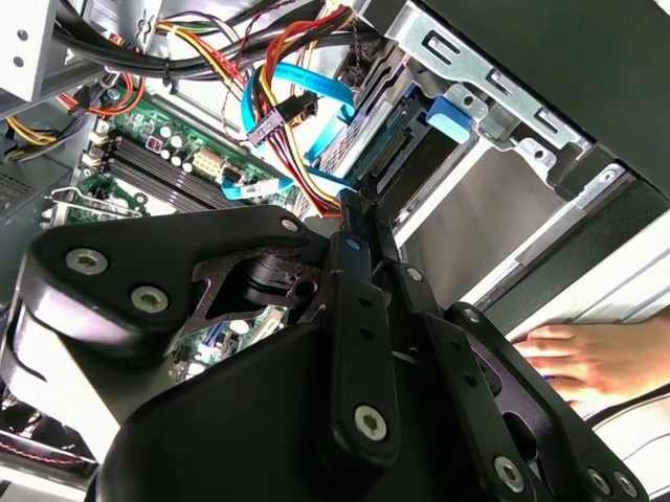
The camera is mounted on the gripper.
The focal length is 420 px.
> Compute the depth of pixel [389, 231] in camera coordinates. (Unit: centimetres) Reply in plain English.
Along the camera's viewing axis, pixel [389, 231] is 14.6 centimetres out.
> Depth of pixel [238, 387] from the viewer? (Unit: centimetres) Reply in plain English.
The z-distance from the camera to pixel [238, 387] is 6.8 centimetres.
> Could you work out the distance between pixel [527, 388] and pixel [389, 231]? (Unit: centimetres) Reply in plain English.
From pixel [527, 388] to pixel [389, 231] it is 6.7 centimetres.
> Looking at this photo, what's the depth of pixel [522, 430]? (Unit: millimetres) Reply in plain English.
From where the picture was taken, pixel [522, 430] is about 98 millimetres away.
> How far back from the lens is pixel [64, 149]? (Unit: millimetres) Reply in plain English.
Seen from the camera, pixel [64, 149] lies at a depth of 328 millimetres.
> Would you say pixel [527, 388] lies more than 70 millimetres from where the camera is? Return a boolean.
True
